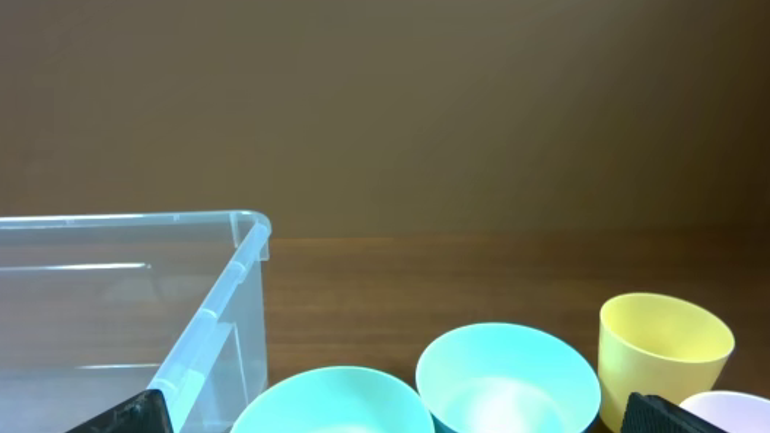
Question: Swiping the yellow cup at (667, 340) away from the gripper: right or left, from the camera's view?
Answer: right

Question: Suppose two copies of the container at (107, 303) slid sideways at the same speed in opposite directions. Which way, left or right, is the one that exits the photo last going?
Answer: right

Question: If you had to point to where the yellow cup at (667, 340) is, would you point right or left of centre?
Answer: right

